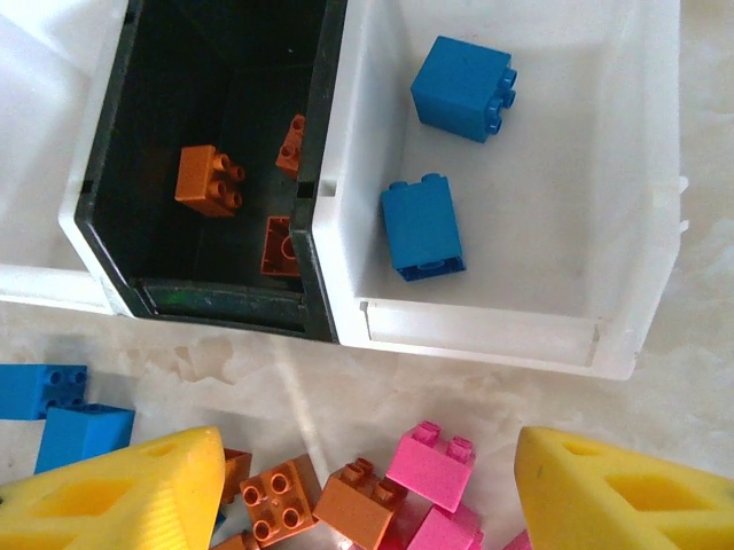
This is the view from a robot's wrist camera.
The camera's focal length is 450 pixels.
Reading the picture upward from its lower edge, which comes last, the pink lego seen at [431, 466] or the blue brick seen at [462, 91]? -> The blue brick
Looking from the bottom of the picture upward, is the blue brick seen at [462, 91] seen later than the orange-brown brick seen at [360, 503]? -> Yes
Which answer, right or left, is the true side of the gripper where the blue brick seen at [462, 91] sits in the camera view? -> Right
